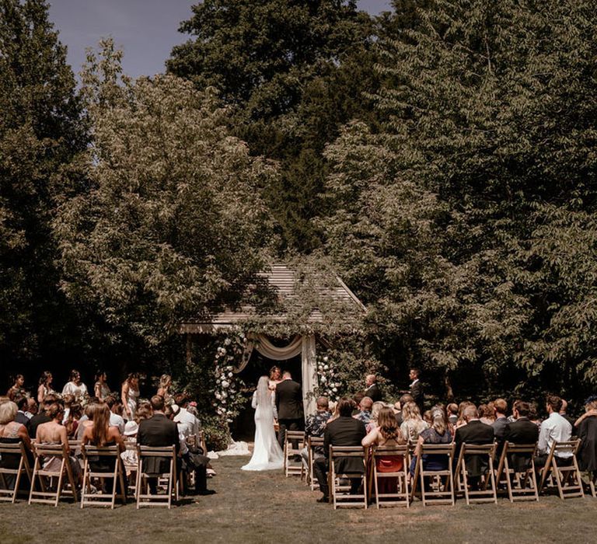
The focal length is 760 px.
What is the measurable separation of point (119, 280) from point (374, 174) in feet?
31.2

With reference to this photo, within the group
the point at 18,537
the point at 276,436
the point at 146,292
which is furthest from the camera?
the point at 146,292

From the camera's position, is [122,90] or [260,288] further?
[122,90]

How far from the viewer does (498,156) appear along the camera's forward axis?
74.2ft

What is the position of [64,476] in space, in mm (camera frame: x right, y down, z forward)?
(-3636, 3166, 11789)

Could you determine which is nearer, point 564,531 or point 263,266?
point 564,531

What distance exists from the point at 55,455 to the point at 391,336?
11984 mm

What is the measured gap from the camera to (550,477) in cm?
1240

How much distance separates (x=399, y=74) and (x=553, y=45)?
5.15 metres

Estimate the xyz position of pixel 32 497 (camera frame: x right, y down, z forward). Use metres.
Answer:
(-4.03, 3.42, 11.51)

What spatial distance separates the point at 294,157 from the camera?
106ft

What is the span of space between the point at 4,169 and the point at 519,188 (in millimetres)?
14863

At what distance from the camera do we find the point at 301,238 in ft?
93.9

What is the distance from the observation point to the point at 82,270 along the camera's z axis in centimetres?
2050

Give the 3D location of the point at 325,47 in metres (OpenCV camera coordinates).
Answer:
(1.39, -11.64, 39.31)

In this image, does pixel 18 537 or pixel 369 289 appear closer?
pixel 18 537

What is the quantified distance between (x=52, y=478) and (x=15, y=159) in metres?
11.9

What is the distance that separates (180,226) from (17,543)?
1258 cm

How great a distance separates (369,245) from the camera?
22266 millimetres

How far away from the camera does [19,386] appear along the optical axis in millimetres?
16656

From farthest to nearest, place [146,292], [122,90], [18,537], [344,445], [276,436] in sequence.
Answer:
[122,90] > [146,292] > [276,436] > [344,445] > [18,537]

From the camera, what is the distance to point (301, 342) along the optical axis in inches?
809

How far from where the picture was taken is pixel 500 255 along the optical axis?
2191cm
